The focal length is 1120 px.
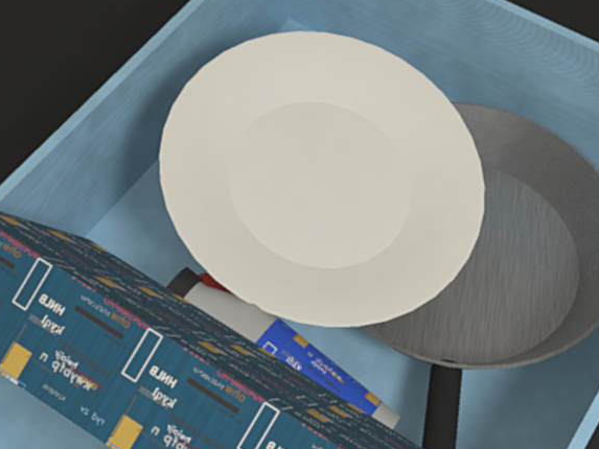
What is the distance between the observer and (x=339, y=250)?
2.484 ft

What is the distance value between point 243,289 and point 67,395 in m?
0.223

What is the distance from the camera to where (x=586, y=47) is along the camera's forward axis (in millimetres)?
827

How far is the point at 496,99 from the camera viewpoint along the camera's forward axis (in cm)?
92.0

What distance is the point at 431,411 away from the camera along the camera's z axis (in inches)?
28.54

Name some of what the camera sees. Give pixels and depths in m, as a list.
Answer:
- plate (322,179): 0.778 m

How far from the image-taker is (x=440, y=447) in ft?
2.301

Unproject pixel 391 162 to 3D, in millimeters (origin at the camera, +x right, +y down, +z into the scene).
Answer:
(65, -44, 795)

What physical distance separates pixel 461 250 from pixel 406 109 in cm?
11.7

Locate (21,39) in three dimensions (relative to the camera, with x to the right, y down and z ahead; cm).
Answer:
(-24.1, -16.1, 97.4)

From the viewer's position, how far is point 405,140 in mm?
801

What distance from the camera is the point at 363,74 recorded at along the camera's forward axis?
31.89 inches

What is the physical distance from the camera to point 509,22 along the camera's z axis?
853 millimetres

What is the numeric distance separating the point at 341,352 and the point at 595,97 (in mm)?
278

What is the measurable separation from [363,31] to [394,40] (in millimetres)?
31
